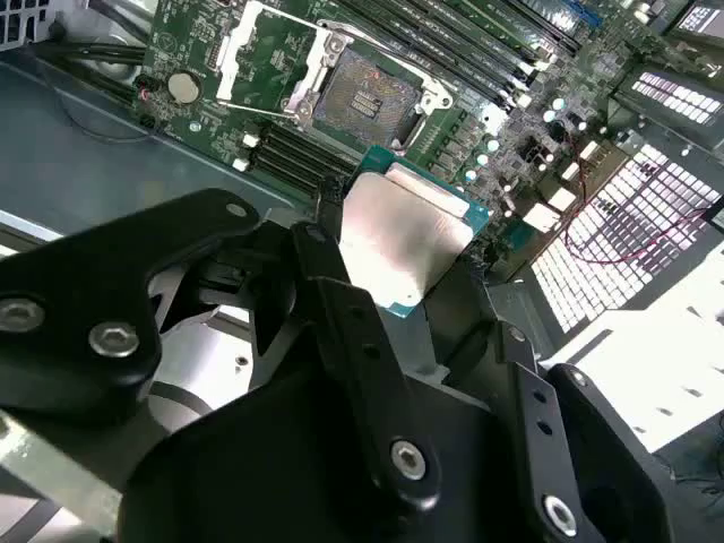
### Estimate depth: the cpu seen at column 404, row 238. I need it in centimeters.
14.8 centimeters

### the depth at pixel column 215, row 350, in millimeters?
411 millimeters

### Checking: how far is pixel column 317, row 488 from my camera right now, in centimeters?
6.1 centimeters

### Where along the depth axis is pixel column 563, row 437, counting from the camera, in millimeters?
83 millimeters

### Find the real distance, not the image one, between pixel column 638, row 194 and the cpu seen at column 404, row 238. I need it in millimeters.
202 millimeters

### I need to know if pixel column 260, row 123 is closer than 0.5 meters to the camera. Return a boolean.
true

